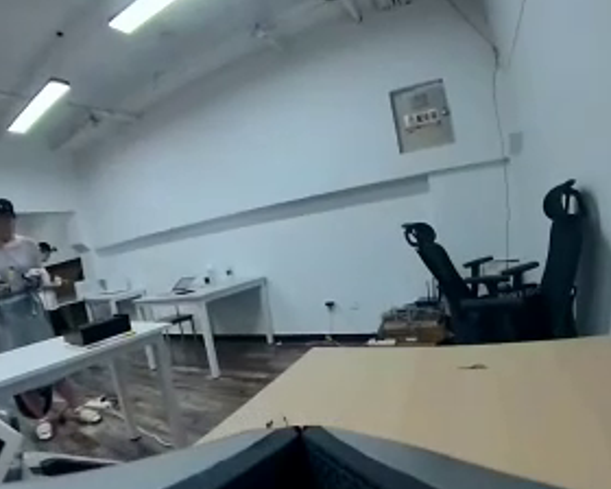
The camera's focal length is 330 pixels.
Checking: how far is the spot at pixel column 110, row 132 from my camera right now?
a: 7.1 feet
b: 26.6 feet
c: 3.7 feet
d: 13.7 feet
d
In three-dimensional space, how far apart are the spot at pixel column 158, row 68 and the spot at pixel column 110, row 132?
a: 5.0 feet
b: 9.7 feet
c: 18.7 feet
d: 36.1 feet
a
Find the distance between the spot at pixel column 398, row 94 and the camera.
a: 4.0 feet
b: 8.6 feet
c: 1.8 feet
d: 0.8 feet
b
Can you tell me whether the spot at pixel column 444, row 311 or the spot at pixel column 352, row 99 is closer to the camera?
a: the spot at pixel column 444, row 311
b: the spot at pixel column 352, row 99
a
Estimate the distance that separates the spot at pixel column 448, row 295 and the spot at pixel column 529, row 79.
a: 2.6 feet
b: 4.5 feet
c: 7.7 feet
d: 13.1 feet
b
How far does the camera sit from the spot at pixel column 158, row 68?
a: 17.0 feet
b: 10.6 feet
b
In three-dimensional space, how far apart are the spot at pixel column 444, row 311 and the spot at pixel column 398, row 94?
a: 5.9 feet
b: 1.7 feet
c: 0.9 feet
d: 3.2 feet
a
